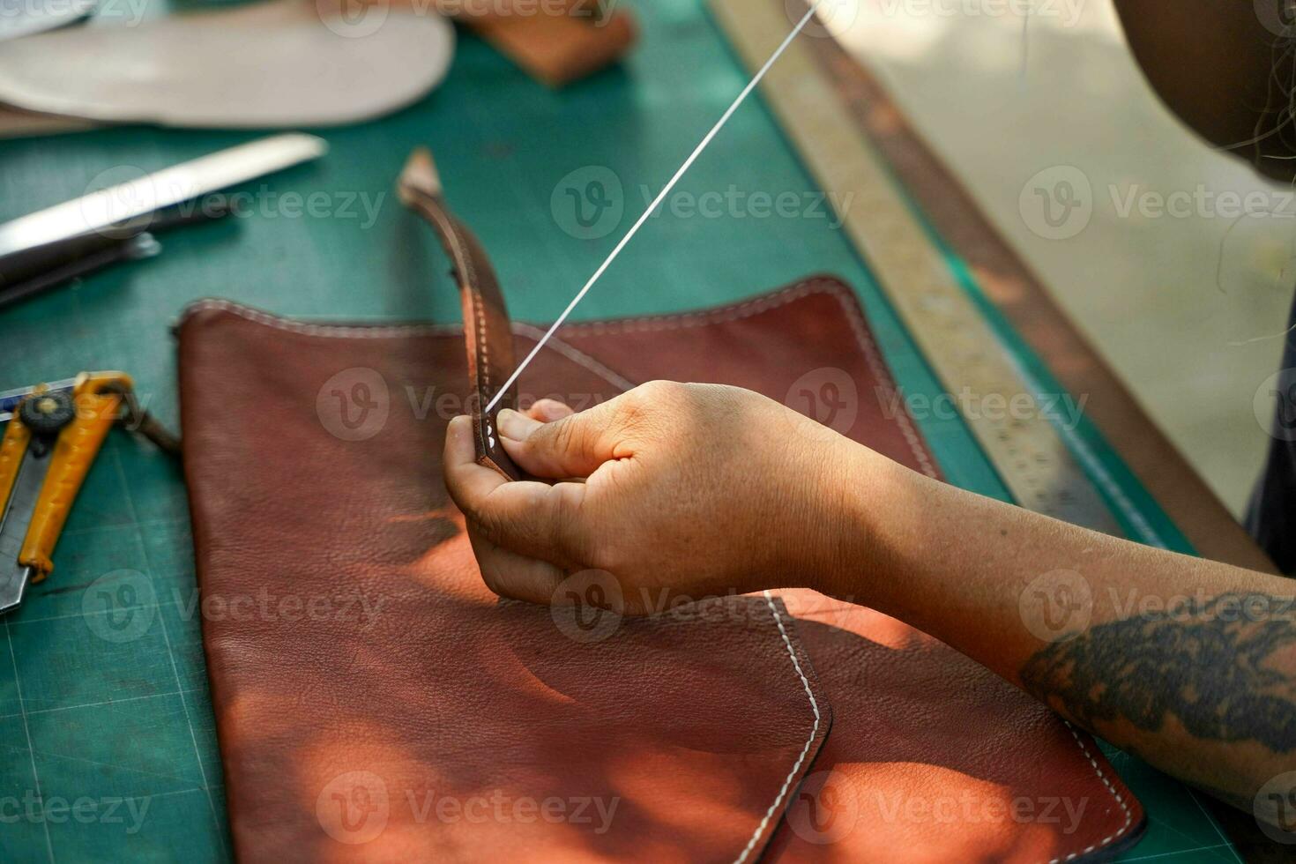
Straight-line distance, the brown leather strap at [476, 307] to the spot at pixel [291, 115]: 264 mm.
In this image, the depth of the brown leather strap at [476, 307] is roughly 667 mm.
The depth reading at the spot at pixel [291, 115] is 883 mm.
